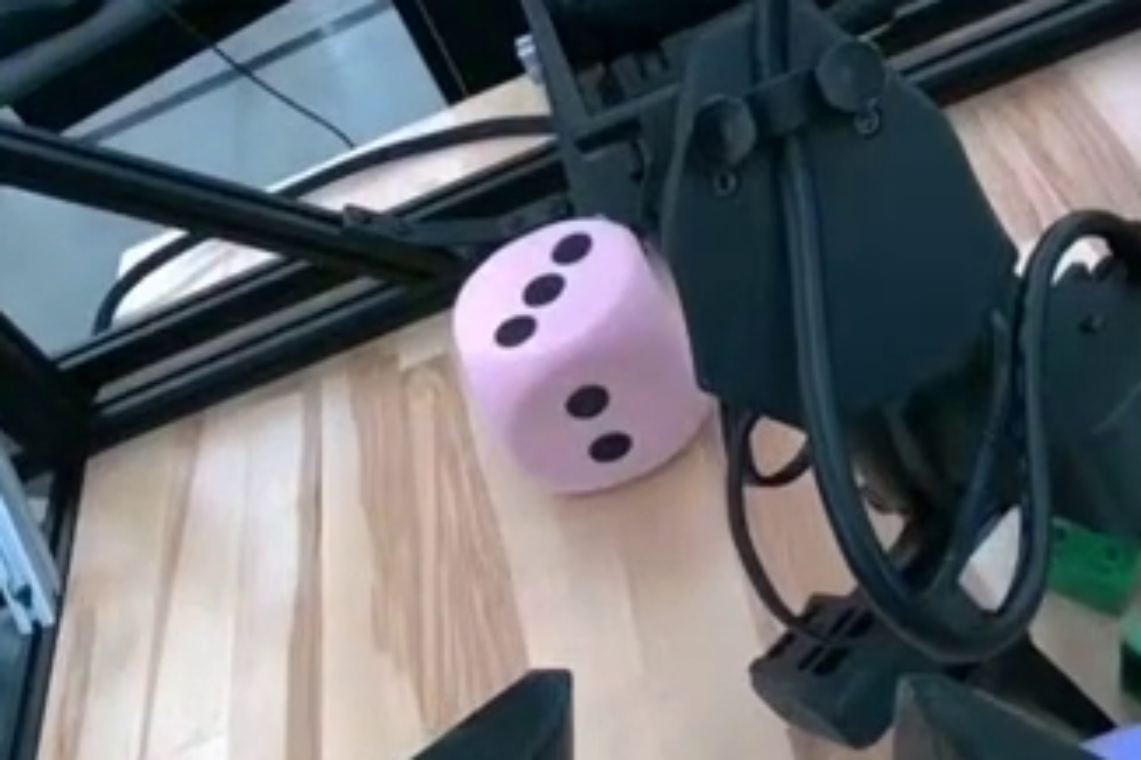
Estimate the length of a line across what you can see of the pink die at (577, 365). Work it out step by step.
Real size ≈ 10.3 cm
Opposite edges: (533, 231), (616, 481)
Apparent size = sqrt((616 - 533)^2 + (481 - 231)^2) = 263 px
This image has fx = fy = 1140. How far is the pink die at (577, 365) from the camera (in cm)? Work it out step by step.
Distance = focal length * real size / apparent size = 1140 * 10.3 / 263 = 44.6 cm
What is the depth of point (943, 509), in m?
0.286
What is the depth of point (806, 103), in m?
0.205
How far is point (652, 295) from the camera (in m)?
0.426
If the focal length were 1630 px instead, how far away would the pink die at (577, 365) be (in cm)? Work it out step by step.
Distance = focal length * real size / apparent size = 1630 * 10.3 / 263 = 63.8 cm
